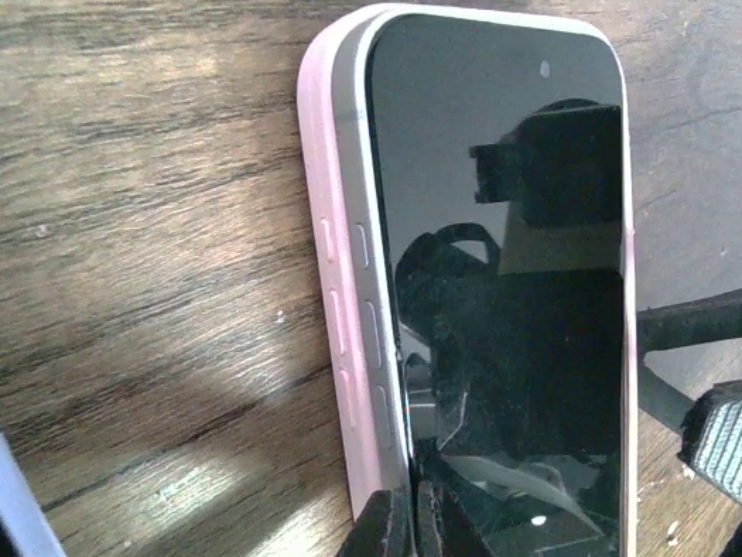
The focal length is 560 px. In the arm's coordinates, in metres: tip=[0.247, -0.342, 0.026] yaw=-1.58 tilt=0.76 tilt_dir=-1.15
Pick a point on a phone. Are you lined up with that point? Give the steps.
Phone: at (464, 130)
Going straight down, the gripper lands at: (350, 487)
Error right in the picture ≈ 0.012 m
Error up in the picture ≈ 0.066 m
Picture right, in the arm's axes = (cos(yaw), sin(yaw)) = (cos(-1.58), sin(-1.58)) = (-0.009, -1.000)
Picture up, in the arm's axes = (-sin(yaw), cos(yaw)) = (1.000, -0.009)
Move = error right × picture right + error up × picture up = 0.012 × (-0.009, -1.000) + 0.066 × (1.000, -0.009) = (0.066, -0.013) m
Goal = tip + move = (0.247, -0.342) + (0.066, -0.013) = (0.313, -0.355) m
Distance to move = √(0.066² + (-0.013)²) = 0.067 m
Lined up (within 0.02 m)? 0.067 ≥ 0.02, so no
